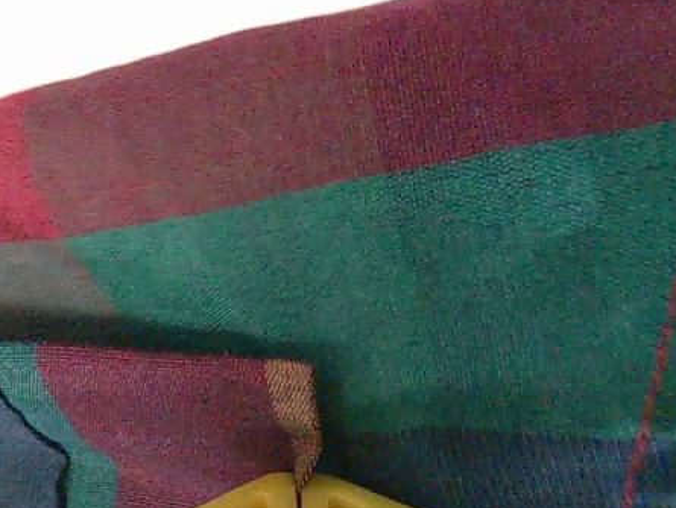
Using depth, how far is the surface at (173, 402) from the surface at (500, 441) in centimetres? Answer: 5.2
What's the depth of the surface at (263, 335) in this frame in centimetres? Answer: 9.6
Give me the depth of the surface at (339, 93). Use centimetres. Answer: 8.9
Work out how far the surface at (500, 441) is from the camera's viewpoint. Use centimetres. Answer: 9.0
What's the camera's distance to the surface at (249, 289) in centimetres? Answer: 9.5
